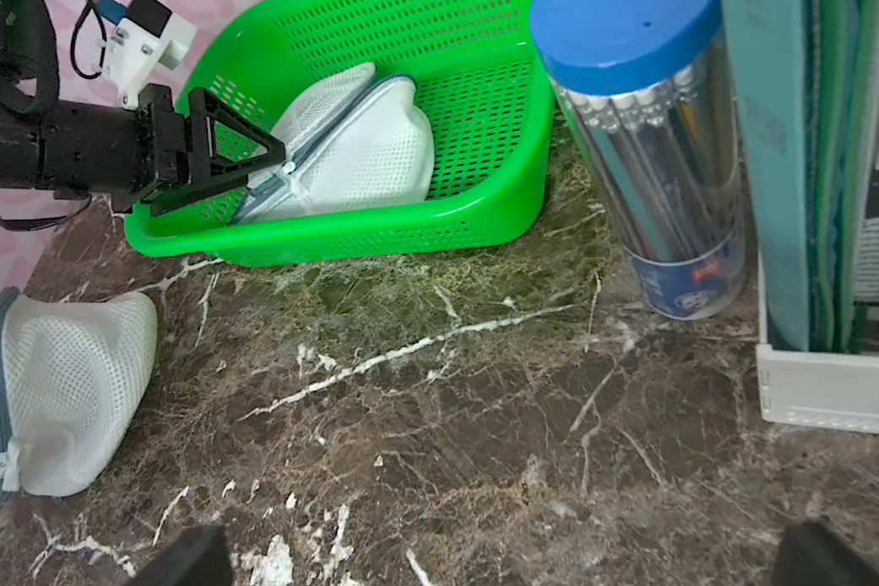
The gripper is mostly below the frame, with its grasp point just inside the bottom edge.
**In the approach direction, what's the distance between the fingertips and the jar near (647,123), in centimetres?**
14.2

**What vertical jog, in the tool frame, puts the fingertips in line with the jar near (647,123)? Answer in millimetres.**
30 up

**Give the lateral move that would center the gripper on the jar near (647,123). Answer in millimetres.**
55 to the right

